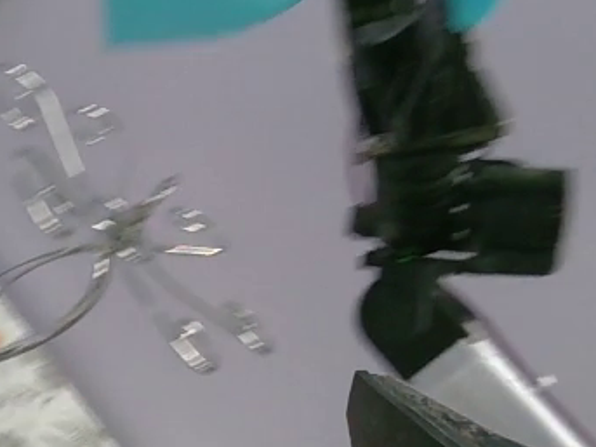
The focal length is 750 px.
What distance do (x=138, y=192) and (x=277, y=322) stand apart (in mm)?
228

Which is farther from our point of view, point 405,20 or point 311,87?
point 311,87

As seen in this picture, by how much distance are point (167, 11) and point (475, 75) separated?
0.18 metres

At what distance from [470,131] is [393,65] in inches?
2.27

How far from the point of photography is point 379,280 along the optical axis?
50.9 cm

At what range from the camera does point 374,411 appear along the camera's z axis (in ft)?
0.44

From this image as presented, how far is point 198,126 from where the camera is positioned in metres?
0.88

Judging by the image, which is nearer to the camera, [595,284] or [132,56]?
[595,284]

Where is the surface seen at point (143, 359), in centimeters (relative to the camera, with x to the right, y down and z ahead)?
(-19.3, 16.9, 90.6)

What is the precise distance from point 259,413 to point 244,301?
136 mm

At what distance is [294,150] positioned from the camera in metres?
0.86

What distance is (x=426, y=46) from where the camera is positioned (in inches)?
16.49

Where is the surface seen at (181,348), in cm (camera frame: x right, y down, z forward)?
(-14.2, 15.2, 89.1)

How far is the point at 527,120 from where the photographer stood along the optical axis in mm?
819

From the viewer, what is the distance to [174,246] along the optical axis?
0.89 m

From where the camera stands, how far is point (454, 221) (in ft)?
1.62

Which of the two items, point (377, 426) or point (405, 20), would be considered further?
point (405, 20)
